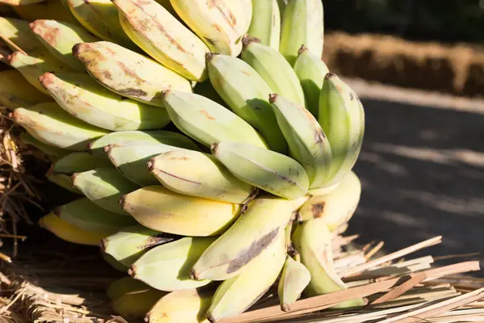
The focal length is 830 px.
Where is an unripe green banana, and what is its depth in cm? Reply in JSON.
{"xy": [128, 72], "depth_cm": 75.5}
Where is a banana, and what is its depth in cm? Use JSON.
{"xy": [102, 103], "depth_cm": 77.5}
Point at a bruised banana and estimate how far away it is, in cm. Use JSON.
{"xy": [179, 211], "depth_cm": 73.5}
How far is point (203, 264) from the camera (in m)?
0.719
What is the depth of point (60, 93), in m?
0.770
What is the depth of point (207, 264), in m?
0.717
